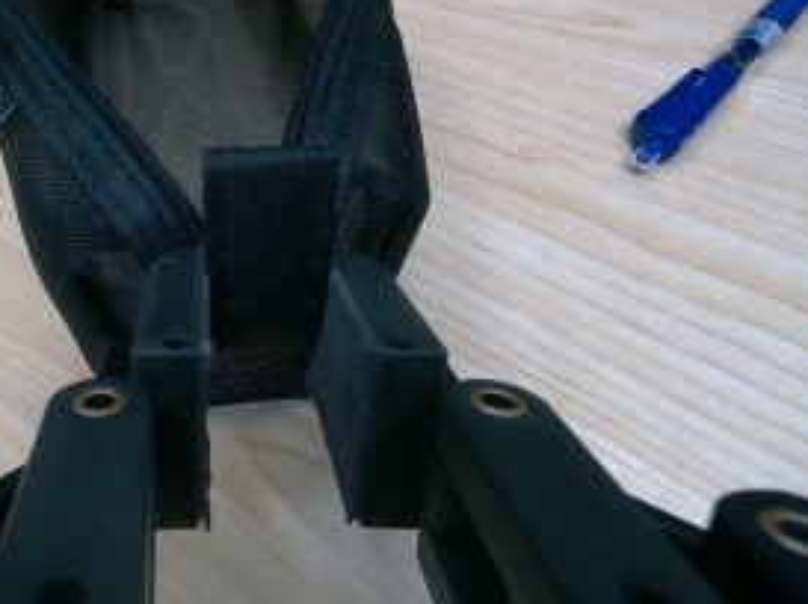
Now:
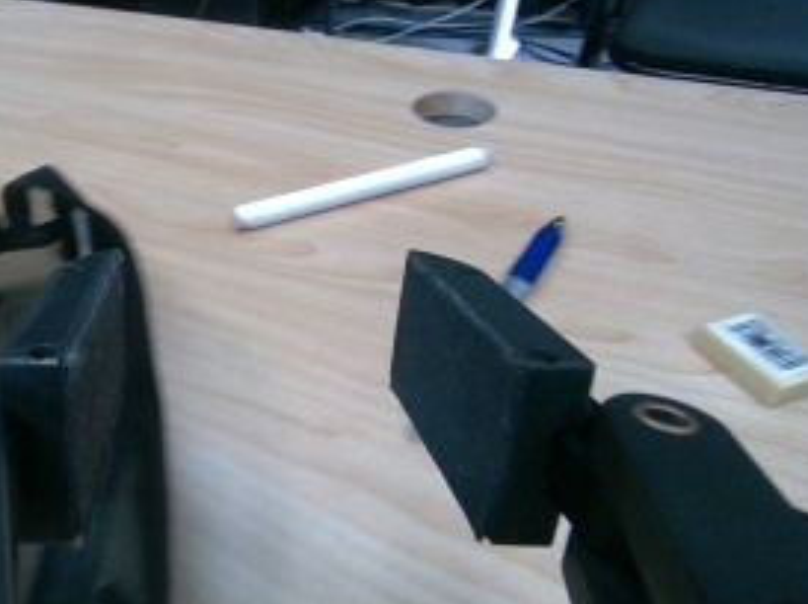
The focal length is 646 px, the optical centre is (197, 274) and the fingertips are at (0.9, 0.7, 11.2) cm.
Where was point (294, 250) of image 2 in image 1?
out of view
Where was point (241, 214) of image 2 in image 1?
out of view
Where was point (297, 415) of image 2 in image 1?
[489, 140]
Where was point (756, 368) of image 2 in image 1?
out of view
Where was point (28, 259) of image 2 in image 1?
out of view
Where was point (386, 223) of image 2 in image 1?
out of view
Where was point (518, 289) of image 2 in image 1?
[762, 36]
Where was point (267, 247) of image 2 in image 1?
out of view
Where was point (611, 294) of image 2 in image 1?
out of view
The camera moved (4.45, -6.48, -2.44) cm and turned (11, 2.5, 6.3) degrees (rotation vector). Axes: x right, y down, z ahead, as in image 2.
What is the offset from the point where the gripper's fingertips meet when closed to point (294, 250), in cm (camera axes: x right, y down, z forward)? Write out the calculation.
Same point in image 1: out of view, so can't triangulate
Estimated depth ≈ 31.2 cm
Right of the camera = (x - centre x) × depth / focal length = (294 - 197) × 31.2 / 646 = 4.7 cm
Down from the camera = (y - centre y) × depth / focal length = (250 - 274) × 31.2 / 646 = -1.2 cm
From the fingertips = (right, down, depth) - fingertips = (4.7, -1.2, 31.2) - (0.9, 0.7, 11.2) = (3.8, -1.9, 20.0) cm
Is that point where the fingertips would close? no
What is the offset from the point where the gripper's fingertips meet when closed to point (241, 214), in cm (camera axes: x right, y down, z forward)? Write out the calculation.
Same point in image 1: out of view, so can't triangulate
Estimated depth ≈ 32.0 cm
Right of the camera = (x - centre x) × depth / focal length = (241 - 197) × 32.0 / 646 = 2.2 cm
Down from the camera = (y - centre y) × depth / focal length = (214 - 274) × 32.0 / 646 = -3.0 cm
From the fingertips = (right, down, depth) - fingertips = (2.2, -3.0, 32.0) - (0.9, 0.7, 11.2) = (1.3, -3.7, 20.8) cm
Is that point where the fingertips would close? no
